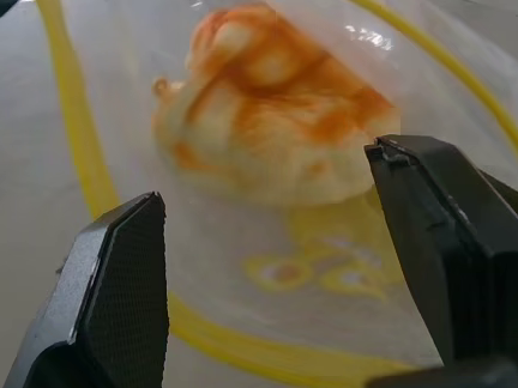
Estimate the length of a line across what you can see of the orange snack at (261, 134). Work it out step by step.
True span ≈ 6.9 cm
Endpoints: (218, 192), (325, 51)
Apparent span = √((325 − 218)² + (192 − 51)²) = 177 px
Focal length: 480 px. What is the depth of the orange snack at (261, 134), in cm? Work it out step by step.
Depth = focal length × true span ÷ apparent span = 480 × 6.9 ÷ 177 = 18.7 cm
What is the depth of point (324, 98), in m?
0.18
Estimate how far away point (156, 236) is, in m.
0.10
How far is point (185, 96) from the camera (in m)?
0.18
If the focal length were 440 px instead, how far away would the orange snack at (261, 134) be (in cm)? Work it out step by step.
Depth = focal length × true span ÷ apparent span = 440 × 6.9 ÷ 177 = 17.2 cm
